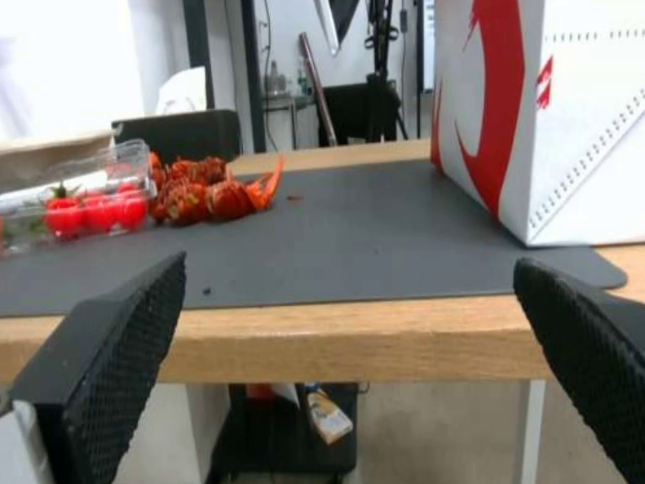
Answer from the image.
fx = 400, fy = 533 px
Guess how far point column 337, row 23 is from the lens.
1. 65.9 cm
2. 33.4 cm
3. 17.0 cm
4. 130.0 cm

4.

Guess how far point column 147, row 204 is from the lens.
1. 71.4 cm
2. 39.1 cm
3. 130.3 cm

2.

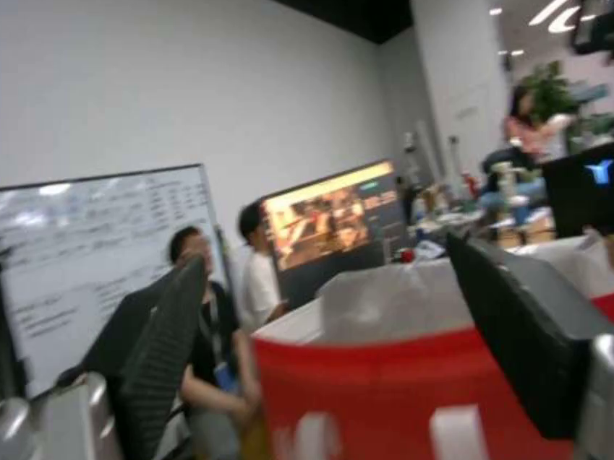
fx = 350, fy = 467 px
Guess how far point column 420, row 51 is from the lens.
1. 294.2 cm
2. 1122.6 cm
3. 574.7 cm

3.

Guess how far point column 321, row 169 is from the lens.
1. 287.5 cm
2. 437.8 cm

2.

